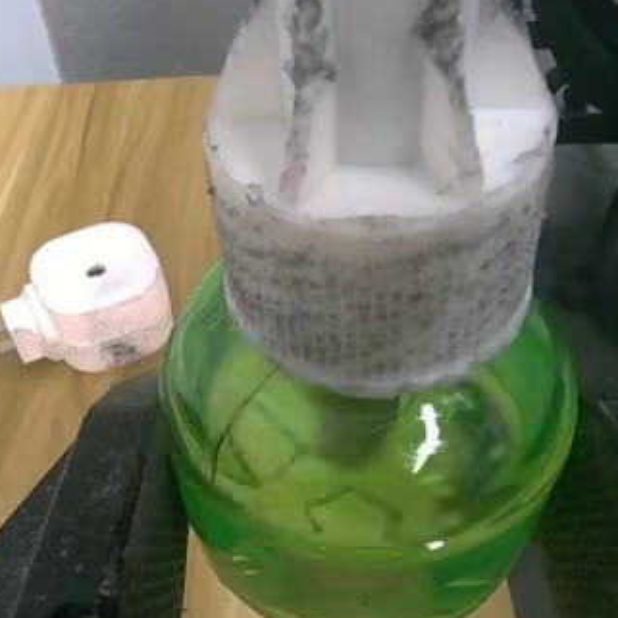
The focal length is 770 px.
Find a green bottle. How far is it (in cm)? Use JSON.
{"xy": [360, 522], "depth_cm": 6.7}
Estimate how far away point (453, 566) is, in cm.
7.2
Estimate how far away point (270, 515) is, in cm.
6.9
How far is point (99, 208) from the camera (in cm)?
42.6
